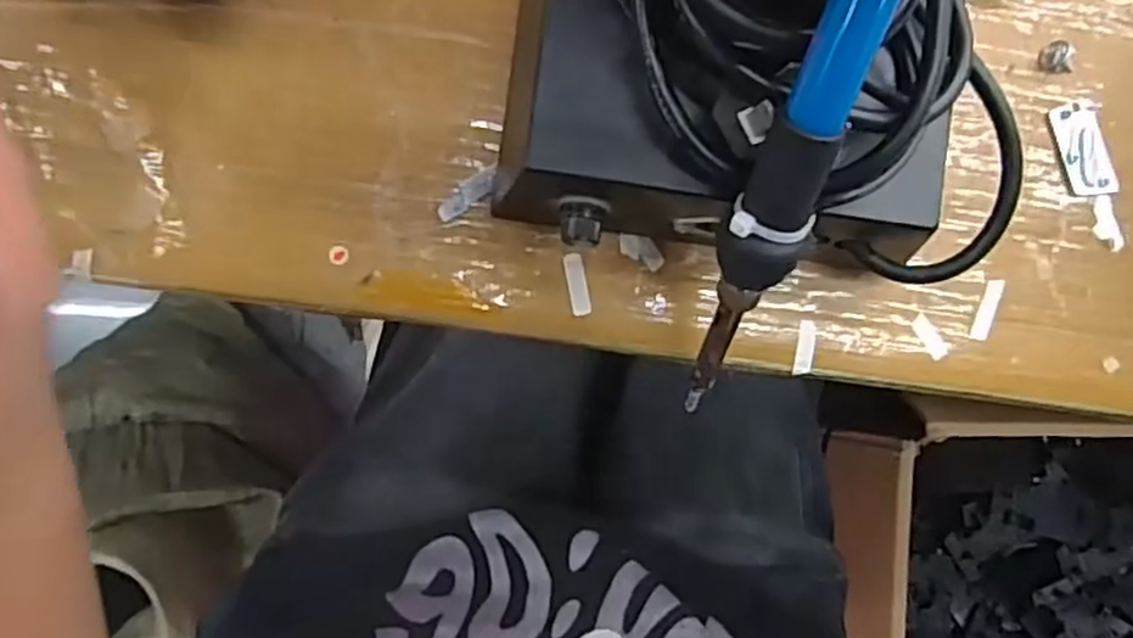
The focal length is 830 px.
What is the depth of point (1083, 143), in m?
0.300
